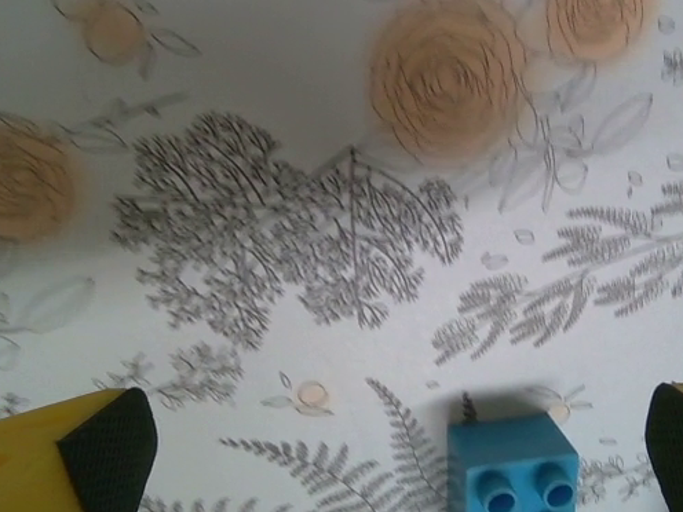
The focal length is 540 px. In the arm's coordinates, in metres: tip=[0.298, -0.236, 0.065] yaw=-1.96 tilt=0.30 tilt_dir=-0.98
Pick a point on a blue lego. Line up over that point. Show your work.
Blue lego: pixel (511, 465)
Spot straight below the gripper: (364, 307)
Gap right in the image ~ 0.036 m
Gap up in the image ~ -0.041 m
Image right, in the arm's axes = (cos(yaw), sin(yaw)) = (cos(-1.96), sin(-1.96)) = (-0.379, -0.925)
Image up, in the arm's axes = (-sin(yaw), cos(yaw)) = (0.925, -0.379)
Move = gap right * image right + gap up * image up = 0.036 * (-0.379, -0.925) + (-0.041) * (0.925, -0.379) = (-0.052, -0.018) m
Goal = tip + move = (0.298, -0.236) + (-0.052, -0.018) = (0.246, -0.254) m
Length of the move = sqrt((-0.052)**2 + (-0.018)**2) = 0.055 m
Lined up before the move (within 0.02 m)? 0.055 >= 0.02, so no
